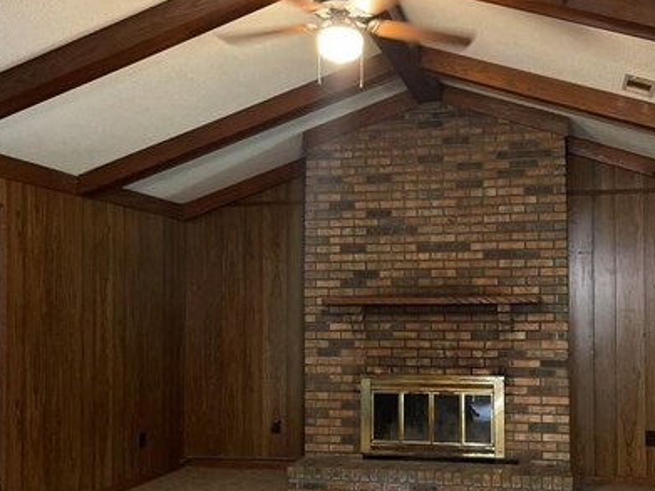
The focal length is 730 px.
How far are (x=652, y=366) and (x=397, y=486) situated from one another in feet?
7.37

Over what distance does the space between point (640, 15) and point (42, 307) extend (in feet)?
12.7

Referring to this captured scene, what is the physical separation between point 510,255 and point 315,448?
6.77ft

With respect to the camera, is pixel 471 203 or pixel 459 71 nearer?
pixel 459 71

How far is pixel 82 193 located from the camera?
521 cm

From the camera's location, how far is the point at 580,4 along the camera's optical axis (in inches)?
116

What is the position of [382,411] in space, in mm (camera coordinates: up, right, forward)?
(-1232, 412, 5347)

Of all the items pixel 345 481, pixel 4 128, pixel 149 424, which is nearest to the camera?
pixel 4 128

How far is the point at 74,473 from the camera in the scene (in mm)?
5088

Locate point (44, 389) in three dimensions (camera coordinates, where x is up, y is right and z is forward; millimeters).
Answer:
(-929, -1804, 4823)

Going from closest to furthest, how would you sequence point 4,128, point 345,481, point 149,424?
point 4,128
point 345,481
point 149,424

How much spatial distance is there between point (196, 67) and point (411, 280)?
2237mm

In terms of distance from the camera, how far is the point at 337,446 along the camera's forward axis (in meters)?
5.46

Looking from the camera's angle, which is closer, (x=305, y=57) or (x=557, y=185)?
(x=305, y=57)

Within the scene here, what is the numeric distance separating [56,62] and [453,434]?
138 inches

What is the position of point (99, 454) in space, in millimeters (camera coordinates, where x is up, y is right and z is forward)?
(-1514, -1633, 5365)

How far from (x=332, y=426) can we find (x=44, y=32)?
335 cm

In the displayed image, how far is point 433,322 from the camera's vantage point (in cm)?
537

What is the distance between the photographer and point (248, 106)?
4.93 metres

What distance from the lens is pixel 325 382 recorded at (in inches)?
218

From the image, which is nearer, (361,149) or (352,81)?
(352,81)

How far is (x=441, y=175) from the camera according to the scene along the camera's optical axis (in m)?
5.51

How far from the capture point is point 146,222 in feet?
20.0
